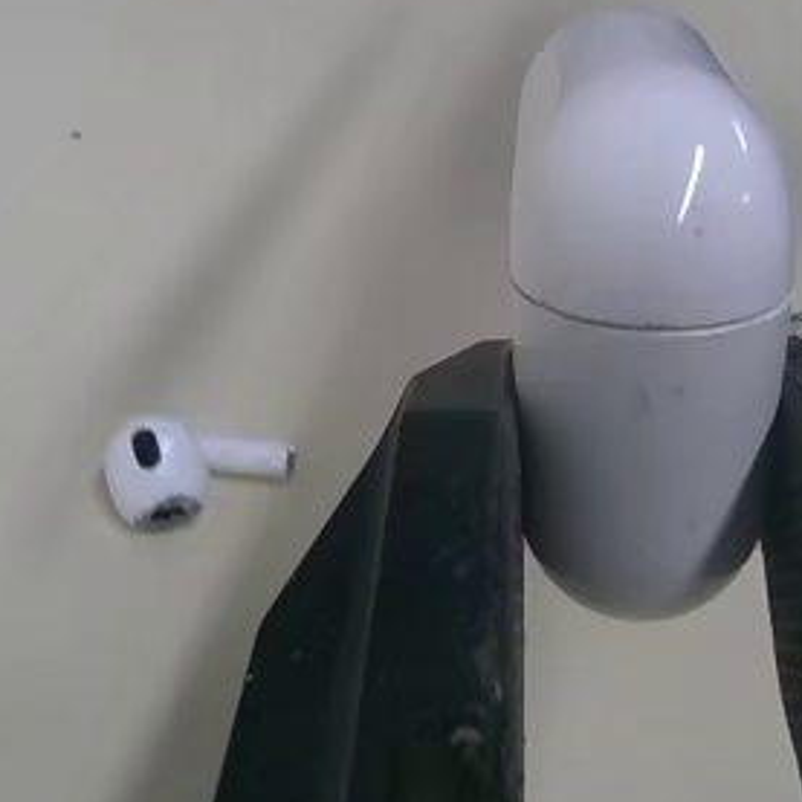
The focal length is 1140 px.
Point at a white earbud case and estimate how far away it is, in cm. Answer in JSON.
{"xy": [647, 348], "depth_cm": 7.6}
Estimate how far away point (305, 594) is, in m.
0.07
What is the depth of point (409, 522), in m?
0.07
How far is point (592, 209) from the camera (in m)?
0.07
